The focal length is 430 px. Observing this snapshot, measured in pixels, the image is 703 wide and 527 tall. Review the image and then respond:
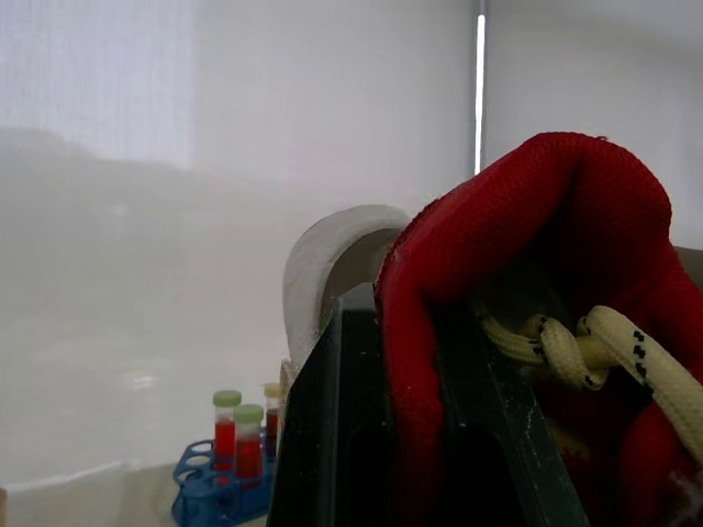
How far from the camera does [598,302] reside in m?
0.077

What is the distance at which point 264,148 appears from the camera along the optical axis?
0.790 m

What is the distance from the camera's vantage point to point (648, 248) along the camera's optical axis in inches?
2.67

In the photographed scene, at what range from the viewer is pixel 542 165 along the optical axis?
0.213 feet

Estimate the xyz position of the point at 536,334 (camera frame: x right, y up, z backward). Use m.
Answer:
(0.030, -0.012, -0.072)

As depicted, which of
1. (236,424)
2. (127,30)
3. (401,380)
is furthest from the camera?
(127,30)

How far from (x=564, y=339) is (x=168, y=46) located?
32.90 inches

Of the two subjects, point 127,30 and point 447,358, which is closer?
point 447,358

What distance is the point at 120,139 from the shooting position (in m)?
0.711

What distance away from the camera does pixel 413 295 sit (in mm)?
65

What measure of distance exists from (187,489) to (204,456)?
1.76 inches

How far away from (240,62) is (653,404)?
2.748ft

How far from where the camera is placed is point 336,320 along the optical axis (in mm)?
67

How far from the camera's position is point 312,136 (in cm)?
81.7

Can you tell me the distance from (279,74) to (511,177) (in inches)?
32.06

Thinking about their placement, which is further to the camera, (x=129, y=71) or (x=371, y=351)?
(x=129, y=71)

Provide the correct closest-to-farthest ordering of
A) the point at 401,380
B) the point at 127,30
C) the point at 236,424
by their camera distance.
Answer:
1. the point at 401,380
2. the point at 236,424
3. the point at 127,30

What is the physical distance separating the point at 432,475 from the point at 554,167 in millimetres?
48

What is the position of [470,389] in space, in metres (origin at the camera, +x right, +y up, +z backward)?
(0.016, -0.017, -0.059)

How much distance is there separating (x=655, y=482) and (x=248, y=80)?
2.728ft

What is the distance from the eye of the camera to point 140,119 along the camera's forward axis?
72.0 centimetres

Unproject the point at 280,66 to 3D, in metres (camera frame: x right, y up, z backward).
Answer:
(-0.134, 0.359, -0.791)

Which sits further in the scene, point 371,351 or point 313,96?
point 313,96
